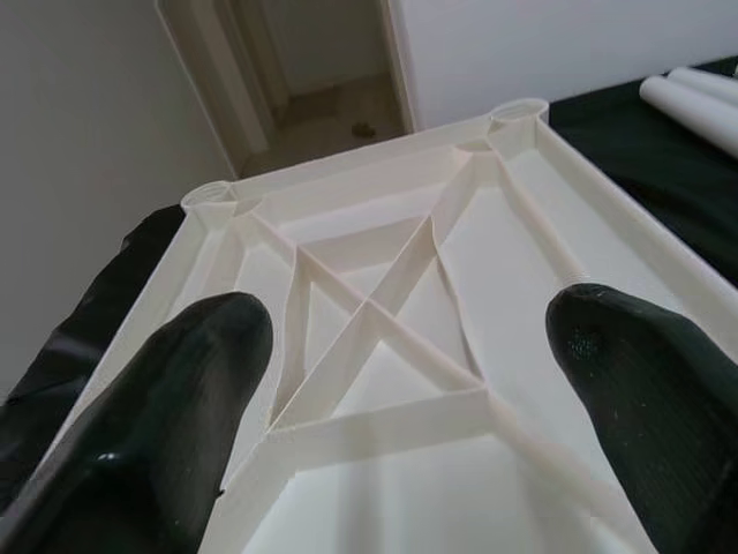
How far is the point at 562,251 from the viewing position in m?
0.272

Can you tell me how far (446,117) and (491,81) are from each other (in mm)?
54

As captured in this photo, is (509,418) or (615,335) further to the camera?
(509,418)

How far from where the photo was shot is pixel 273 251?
0.361 m

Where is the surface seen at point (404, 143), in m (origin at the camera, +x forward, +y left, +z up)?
(0.413, -0.025, 0.113)

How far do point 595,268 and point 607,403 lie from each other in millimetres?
185

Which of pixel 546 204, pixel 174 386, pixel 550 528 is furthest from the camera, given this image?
pixel 546 204

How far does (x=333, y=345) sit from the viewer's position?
238 millimetres

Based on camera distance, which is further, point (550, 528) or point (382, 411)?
point (382, 411)

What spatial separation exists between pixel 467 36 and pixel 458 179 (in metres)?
0.179

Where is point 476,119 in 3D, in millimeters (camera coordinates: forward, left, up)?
(420, -90, 137)

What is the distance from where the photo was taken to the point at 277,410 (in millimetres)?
228

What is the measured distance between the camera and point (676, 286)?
21.9 centimetres

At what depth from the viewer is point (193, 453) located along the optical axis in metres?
0.066

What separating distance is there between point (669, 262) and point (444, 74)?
1.009 ft

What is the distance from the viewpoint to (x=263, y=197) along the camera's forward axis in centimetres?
40.0

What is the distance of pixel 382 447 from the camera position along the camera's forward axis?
20.1cm

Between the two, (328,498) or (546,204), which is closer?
(328,498)

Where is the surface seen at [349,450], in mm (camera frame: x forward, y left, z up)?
(202, 11, -77)

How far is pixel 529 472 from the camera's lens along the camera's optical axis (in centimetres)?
17.9

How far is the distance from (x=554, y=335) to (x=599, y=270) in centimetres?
16.7

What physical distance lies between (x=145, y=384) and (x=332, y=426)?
159 mm

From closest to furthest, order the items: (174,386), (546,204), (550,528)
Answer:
(174,386) < (550,528) < (546,204)
